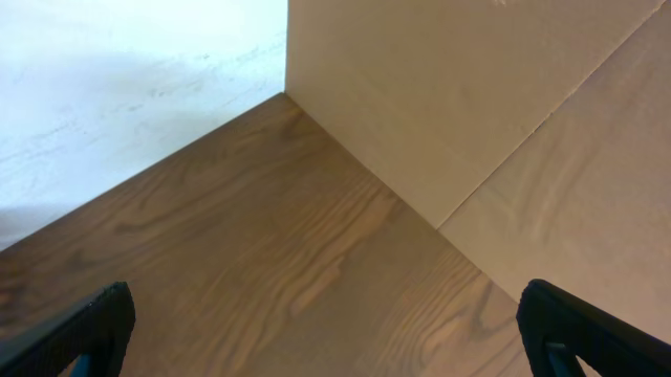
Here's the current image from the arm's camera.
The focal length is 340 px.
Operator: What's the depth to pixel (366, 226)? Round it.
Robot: About 23 inches.
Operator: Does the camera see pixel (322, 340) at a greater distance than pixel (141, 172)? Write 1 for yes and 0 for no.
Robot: 0
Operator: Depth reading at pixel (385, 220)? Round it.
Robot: About 24 inches.
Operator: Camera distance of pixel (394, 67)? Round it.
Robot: About 18 inches.
